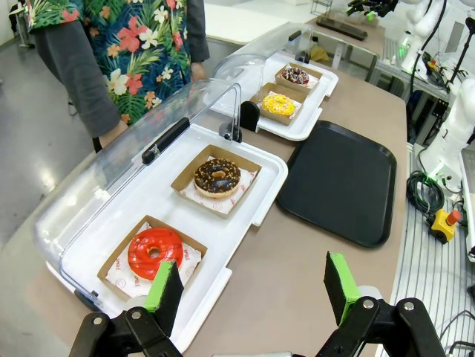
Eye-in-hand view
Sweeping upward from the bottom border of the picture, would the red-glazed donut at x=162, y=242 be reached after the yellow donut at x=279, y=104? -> no
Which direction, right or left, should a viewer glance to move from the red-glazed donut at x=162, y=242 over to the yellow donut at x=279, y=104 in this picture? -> right
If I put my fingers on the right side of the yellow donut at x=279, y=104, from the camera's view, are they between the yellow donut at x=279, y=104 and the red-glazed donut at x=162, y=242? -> no
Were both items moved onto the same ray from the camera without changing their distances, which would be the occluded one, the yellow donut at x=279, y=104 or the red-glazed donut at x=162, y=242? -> the yellow donut
